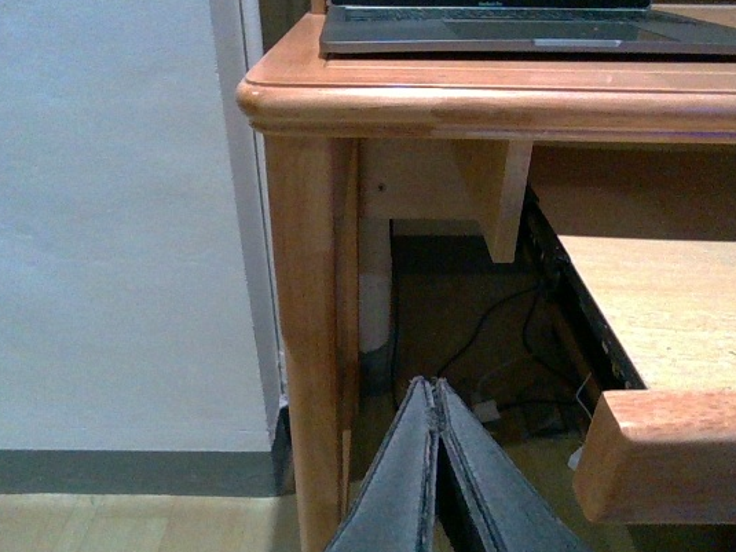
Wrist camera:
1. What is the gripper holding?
Nothing
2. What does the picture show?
A wooden desk with a laptop on top and a pulled-out tray or drawer, with cables on the floor beneath it and a pale wall to the left.
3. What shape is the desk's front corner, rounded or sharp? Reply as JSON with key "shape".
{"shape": "rounded"}
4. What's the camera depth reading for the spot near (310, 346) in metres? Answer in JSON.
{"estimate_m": 0.374}
